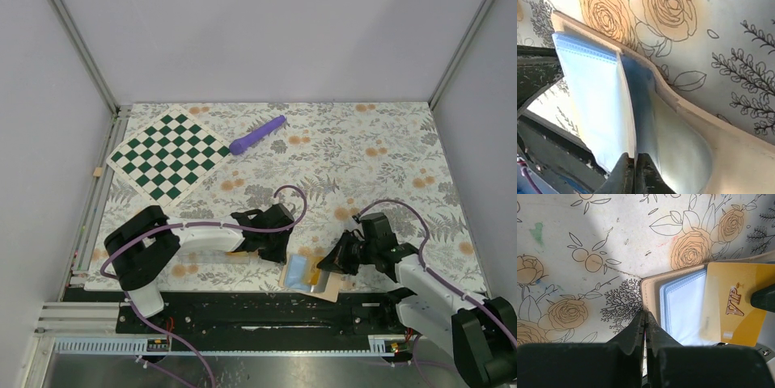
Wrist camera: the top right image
- Checking: how far is point (727, 16) from point (610, 127) (inches)? A rough figure will do.
- 4 in
- Point (556, 57) to point (719, 108), how far (inches)? A rough figure will do.
- 4 in
- Would point (727, 16) be farther from the viewpoint than point (610, 127)? Yes or no?
- No
- What depth does the camera see point (719, 108) at (inches)? A rough figure will do.
- 5 in
- Looking at this photo, what's the depth of point (547, 39) (inches)? A rough figure will do.
- 9 in
- What is the depth value of point (556, 57) (inches)? A rough figure will do.
- 8 in
- Is point (638, 87) at a shallower depth than point (546, 51)? Yes or no?
- Yes
- Could you work out the distance between point (546, 51) and point (638, 87) (inches)? A rough figure will do.
- 3 in
